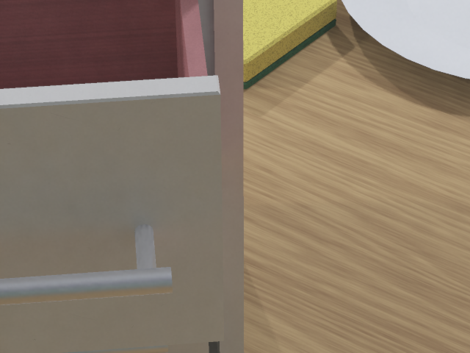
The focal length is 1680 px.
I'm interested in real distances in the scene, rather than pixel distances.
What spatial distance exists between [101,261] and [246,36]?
19.10 inches

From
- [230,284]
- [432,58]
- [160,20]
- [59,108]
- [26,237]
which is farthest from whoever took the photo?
[432,58]

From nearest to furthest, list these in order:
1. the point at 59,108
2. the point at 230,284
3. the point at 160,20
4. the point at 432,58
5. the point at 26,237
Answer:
the point at 59,108
the point at 26,237
the point at 160,20
the point at 230,284
the point at 432,58

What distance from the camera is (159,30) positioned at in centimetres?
84.4

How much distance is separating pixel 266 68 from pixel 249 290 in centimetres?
21.2

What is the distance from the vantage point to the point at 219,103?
677 mm

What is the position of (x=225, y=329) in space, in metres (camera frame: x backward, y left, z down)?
(-0.956, 0.005, 0.087)

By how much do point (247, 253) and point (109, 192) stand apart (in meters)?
0.38

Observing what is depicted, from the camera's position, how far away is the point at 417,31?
1225mm

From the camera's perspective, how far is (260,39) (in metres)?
1.19

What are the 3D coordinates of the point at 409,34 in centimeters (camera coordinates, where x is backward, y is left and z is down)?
(-121.7, -12.6, -10.2)

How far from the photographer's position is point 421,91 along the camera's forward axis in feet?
3.90

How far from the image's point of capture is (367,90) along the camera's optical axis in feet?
3.90

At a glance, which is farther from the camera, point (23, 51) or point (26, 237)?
point (23, 51)

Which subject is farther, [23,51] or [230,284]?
[230,284]

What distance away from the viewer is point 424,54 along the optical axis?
1.19m

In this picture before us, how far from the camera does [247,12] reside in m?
1.21

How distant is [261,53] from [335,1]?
0.08 metres

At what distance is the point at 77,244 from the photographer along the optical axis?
724 mm

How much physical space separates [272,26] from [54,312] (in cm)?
49.2

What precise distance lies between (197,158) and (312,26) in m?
0.54

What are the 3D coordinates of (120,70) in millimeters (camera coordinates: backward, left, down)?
(-859, 58, -54)
